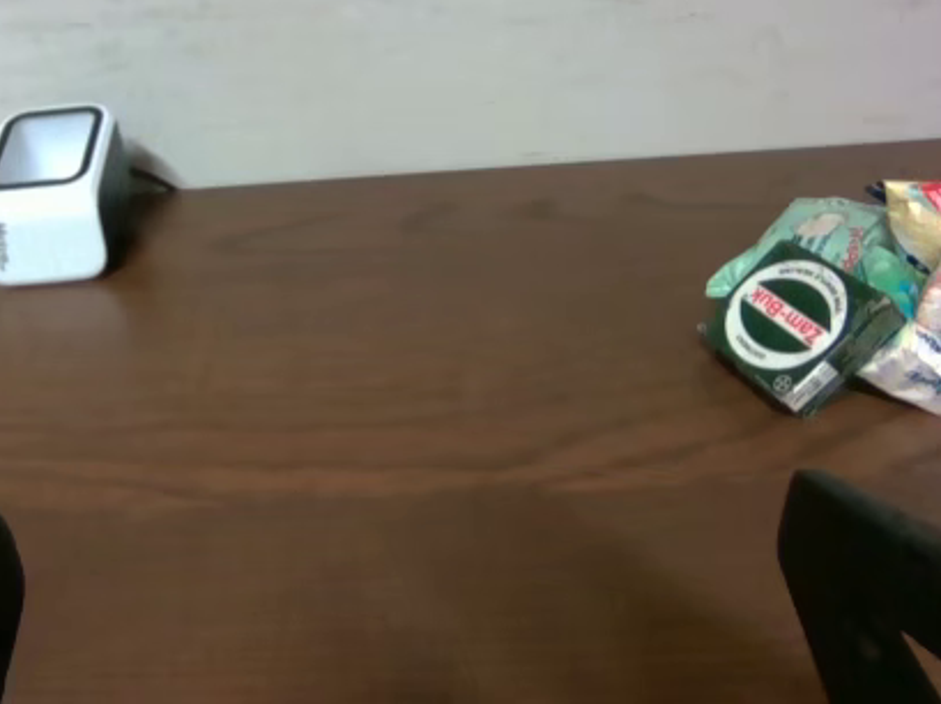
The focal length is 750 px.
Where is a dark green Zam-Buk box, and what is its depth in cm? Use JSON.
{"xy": [801, 325], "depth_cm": 33.6}
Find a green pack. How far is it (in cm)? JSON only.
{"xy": [836, 228], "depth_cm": 39.7}
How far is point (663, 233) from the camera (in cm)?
49.9
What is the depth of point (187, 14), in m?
0.55
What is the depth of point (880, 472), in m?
0.31
